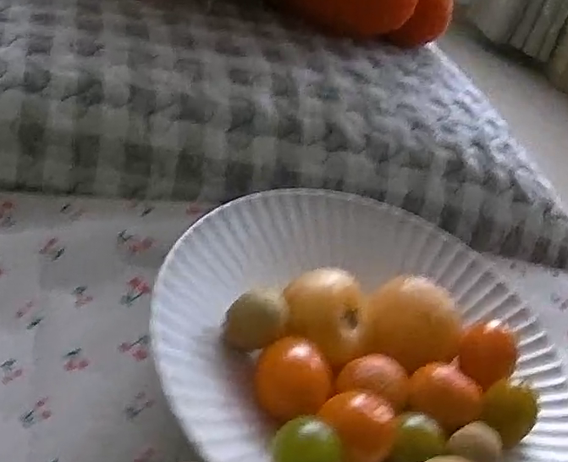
distance between the point at (x=518, y=71) and the point at (x=53, y=381) (cm) = 229.1
the point at (x=216, y=1) observed depth (cm) = 47.3
the point at (x=540, y=156) z distance from camera (cm) = 167.1
